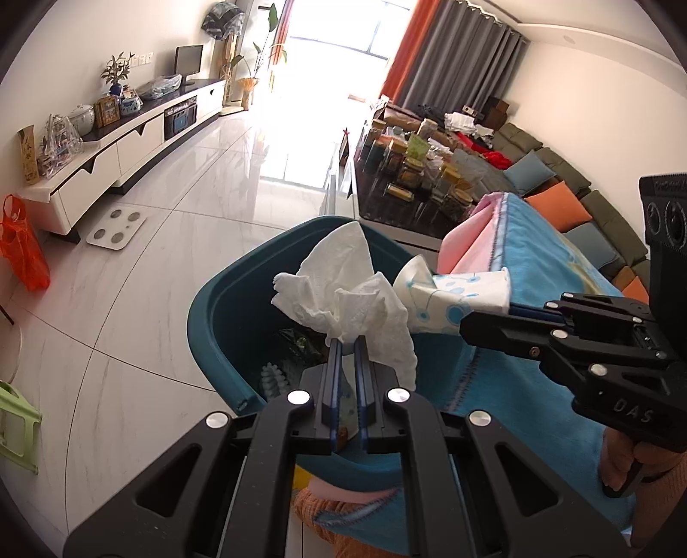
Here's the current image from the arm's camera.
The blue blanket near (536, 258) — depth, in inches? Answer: It's 9.4 in away.
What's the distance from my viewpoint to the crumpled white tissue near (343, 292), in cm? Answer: The crumpled white tissue near (343, 292) sits about 13.1 cm away.
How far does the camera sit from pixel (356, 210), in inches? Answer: The camera is 30.9 in from pixel (356, 210).
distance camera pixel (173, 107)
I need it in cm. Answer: 120.2 cm from the camera.
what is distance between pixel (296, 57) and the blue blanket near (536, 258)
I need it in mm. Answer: I get 3905 mm.
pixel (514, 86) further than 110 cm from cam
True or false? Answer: true
